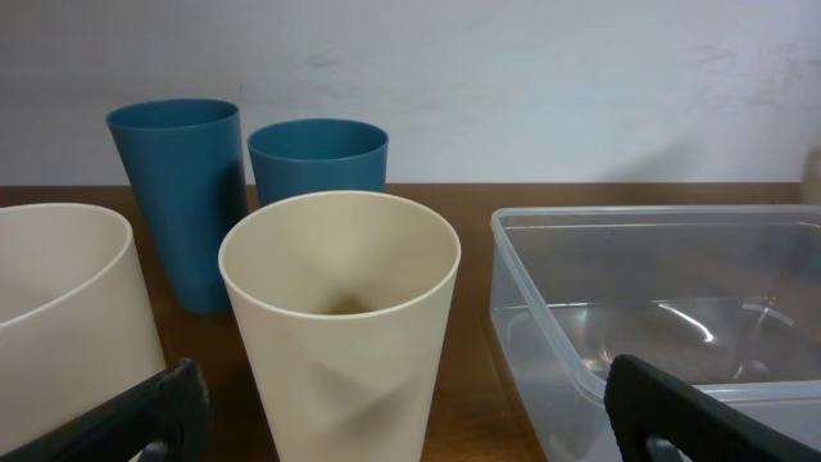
Please report the offset of the blue cup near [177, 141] from the fingertips as a signed x, y, z triple in cm along the camera axes x right, y down, z forward. Answer: (-15.8, -9.5, 18.5)
